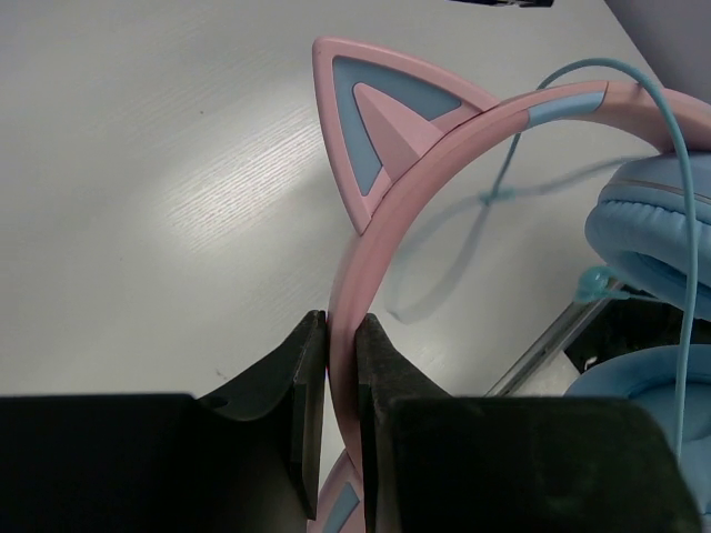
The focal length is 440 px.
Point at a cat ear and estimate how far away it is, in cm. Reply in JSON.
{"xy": [386, 102], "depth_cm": 12.1}
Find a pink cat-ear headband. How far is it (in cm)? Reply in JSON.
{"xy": [403, 122], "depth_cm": 12.2}
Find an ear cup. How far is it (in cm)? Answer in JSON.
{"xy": [636, 227], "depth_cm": 14.1}
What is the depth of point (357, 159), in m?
0.123
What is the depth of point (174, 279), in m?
0.375
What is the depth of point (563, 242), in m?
0.503
